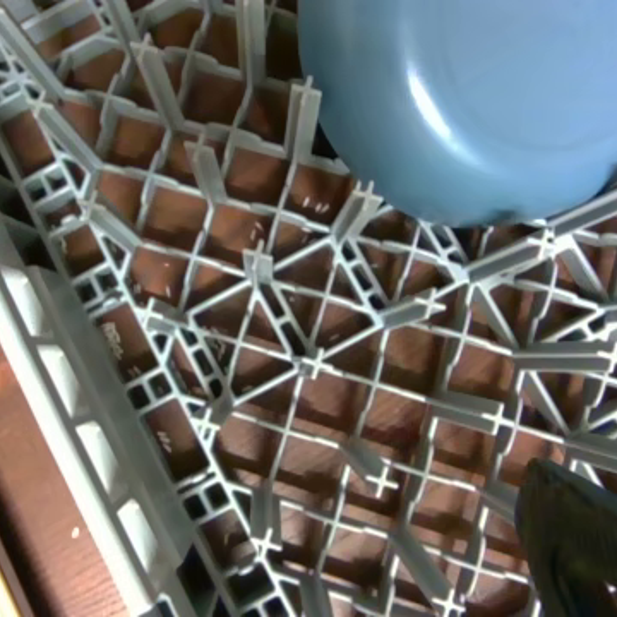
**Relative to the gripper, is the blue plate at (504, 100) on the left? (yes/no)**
no

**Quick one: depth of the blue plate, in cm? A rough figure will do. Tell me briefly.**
Somewhere near 23 centimetres.

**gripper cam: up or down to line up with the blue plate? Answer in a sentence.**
The answer is up.

